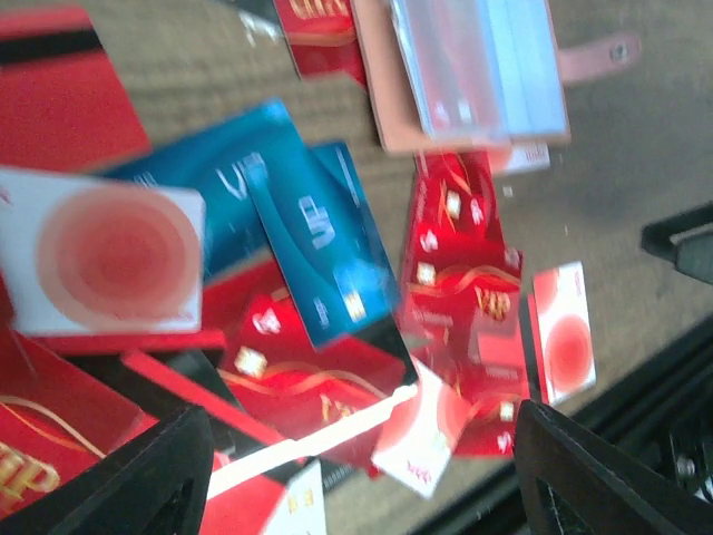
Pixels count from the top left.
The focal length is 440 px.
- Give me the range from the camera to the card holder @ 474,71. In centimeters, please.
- 23.8 centimeters.
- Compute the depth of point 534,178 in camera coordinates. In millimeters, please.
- 282 millimeters.
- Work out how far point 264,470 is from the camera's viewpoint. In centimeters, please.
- 18.2 centimeters.
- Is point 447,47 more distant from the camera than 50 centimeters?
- No.
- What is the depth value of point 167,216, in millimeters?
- 167 millimeters.
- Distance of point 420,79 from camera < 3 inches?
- No.
